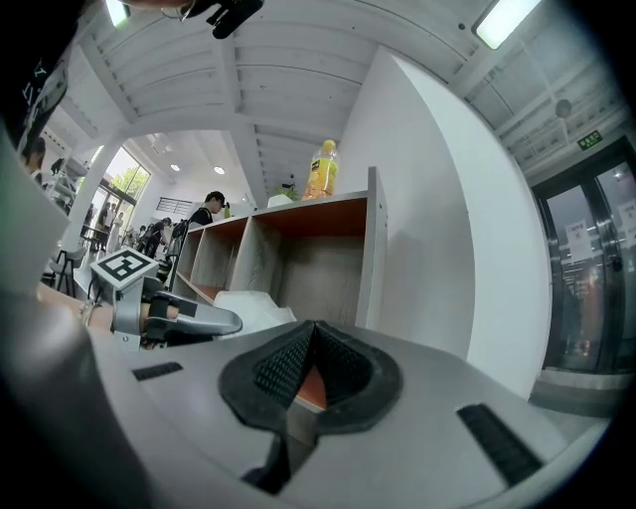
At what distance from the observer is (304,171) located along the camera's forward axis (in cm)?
228.2

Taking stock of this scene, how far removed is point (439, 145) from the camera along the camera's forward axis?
0.20 m

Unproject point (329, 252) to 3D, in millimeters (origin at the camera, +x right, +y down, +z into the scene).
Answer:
(26, 6, 338)

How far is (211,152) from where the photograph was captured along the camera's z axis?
9.307 ft

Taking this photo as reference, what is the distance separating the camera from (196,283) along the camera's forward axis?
1.421 feet

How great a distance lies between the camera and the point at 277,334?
0.08 m

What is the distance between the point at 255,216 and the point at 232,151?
3.87m

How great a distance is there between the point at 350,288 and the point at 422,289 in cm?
13.4

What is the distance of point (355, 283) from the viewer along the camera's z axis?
11.36 inches

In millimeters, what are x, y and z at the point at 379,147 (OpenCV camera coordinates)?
(236, -392, 489)

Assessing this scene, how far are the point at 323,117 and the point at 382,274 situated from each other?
1.85m

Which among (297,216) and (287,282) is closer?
(297,216)

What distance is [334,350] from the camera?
0.270ft

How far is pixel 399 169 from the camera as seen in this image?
34.0 cm

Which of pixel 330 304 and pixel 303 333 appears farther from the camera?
pixel 330 304

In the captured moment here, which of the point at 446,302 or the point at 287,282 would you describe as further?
the point at 287,282

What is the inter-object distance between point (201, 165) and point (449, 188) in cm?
512.1
